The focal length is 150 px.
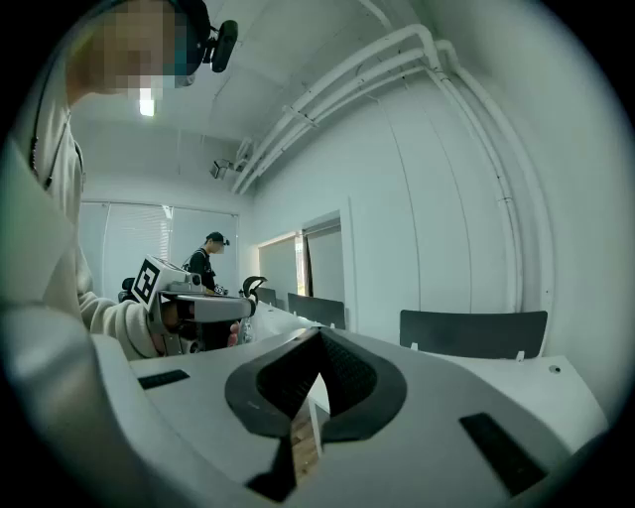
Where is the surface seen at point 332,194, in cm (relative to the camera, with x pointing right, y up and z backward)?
(12.6, 55.7, -135.2)

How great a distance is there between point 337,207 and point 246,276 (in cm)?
219.1

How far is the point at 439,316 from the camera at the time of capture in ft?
2.095

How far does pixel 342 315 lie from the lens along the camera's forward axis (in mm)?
1111

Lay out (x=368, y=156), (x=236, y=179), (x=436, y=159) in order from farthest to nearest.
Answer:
(x=236, y=179) → (x=368, y=156) → (x=436, y=159)

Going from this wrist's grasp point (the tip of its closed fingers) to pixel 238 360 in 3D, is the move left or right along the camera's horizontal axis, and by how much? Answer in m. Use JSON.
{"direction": "left", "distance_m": 0.031}

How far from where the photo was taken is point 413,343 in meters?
0.720

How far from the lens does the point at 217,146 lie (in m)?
2.317

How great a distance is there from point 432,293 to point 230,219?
10.180 ft

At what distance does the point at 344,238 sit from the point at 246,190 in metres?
2.562

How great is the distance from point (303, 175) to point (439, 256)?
1.622 meters

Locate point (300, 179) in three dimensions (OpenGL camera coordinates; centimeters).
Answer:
(-23.8, 92.3, -172.2)

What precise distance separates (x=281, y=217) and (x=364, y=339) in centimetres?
204.1

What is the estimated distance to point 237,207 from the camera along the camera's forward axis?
2646 millimetres

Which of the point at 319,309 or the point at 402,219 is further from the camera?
the point at 319,309

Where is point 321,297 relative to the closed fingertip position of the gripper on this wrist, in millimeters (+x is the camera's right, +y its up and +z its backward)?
(36, -463, -1642)

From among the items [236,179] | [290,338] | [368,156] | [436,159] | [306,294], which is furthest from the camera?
[236,179]

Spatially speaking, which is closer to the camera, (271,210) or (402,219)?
(402,219)

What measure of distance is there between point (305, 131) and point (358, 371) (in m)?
1.980

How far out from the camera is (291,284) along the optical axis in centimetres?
203.0

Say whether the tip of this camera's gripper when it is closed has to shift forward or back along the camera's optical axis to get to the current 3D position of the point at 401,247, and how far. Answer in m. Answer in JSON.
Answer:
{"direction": "forward", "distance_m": 0.815}

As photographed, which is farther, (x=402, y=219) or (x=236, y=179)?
(x=236, y=179)

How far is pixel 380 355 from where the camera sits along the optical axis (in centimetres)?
6.3

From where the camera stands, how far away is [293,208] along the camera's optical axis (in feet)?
5.866

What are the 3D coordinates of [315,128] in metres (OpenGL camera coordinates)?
(-0.050, 1.394, -1.376)

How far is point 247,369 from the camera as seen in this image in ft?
0.165

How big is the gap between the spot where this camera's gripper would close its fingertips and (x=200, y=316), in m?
0.157
